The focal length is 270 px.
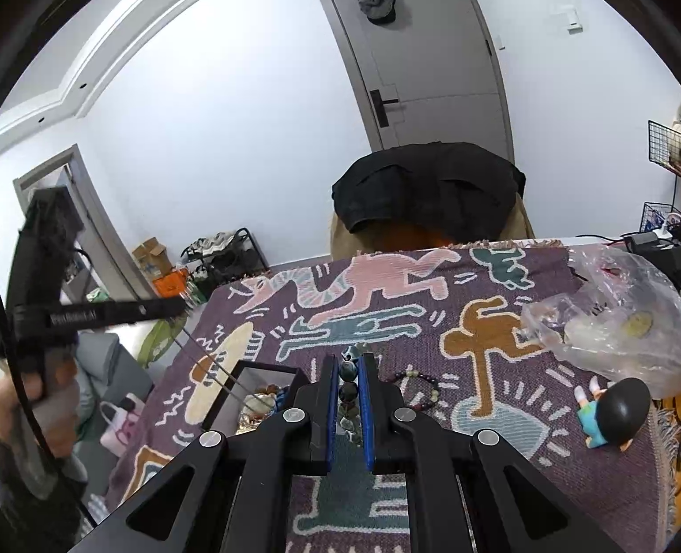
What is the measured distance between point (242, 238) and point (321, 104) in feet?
3.53

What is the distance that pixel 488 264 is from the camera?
41.5 cm

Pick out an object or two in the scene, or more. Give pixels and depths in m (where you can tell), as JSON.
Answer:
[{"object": "black-haired figurine", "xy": [615, 414]}, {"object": "dark beaded bracelet", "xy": [418, 384]}, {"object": "purple patterned cloth", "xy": [429, 307], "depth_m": 0.394}, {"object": "crumpled clear plastic bag", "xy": [615, 317]}]

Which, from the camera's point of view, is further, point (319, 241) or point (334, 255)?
point (319, 241)

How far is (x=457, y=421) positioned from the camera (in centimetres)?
24.0

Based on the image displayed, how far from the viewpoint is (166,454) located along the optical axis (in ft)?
0.93

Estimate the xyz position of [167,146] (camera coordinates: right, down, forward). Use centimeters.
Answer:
(-131.6, -101.4, 158.9)

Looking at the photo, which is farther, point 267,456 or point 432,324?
point 432,324

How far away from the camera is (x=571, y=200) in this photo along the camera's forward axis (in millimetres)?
805

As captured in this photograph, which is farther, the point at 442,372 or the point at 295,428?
the point at 442,372

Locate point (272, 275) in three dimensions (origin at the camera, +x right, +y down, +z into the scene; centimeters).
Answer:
(-14.8, -0.2, 58.1)

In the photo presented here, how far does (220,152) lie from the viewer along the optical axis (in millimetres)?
1609

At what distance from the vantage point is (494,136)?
128.5 cm

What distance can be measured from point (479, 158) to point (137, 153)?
241.0 cm

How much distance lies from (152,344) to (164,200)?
1.25 meters

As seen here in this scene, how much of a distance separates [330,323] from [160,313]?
0.959 ft

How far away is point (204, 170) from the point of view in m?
1.70

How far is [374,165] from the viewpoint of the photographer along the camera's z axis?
662 mm
